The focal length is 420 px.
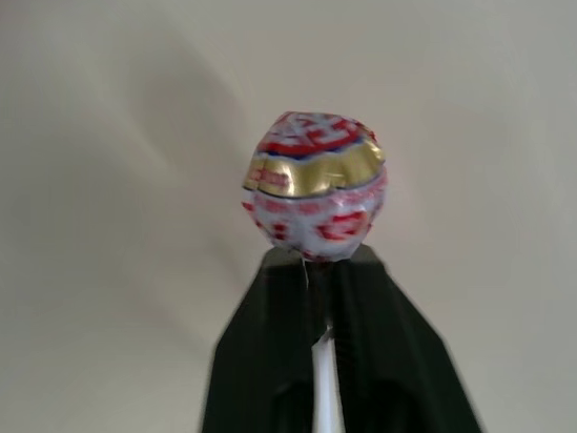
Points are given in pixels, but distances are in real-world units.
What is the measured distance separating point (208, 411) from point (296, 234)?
32 mm

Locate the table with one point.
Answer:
[509, 89]

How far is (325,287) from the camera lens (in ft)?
0.268

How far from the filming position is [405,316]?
6.8cm

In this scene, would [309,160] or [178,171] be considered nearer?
[309,160]

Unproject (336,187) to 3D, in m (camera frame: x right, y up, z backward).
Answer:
(0.008, 0.005, -0.072)

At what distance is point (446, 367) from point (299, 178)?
0.127ft

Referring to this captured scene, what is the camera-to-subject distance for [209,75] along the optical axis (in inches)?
4.75

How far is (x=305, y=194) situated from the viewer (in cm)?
7.1

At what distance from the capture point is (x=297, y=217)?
72 mm

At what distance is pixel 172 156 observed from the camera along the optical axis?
0.391ft

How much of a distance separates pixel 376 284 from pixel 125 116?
88mm

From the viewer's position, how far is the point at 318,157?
0.238ft

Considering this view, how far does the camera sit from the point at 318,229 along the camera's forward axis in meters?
0.073

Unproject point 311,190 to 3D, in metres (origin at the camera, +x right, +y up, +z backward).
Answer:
(0.004, 0.004, -0.071)

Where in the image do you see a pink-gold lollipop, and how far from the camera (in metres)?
(317, 185), 0.071 metres
